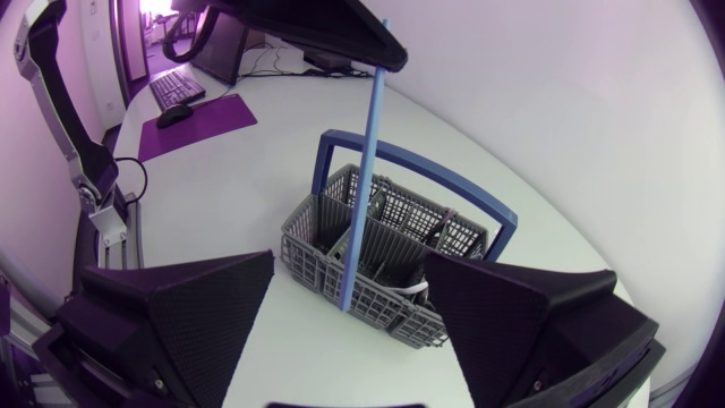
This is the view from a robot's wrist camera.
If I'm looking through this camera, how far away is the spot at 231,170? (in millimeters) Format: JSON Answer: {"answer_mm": 503}
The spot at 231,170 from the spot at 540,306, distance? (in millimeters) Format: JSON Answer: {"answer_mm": 554}
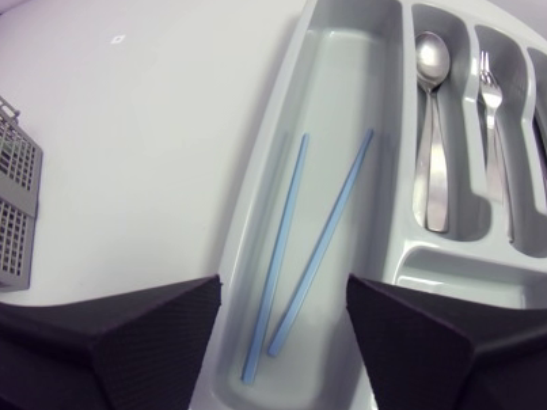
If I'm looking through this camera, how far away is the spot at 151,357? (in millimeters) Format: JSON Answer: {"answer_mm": 63}
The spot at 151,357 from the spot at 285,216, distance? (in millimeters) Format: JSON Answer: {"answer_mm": 150}
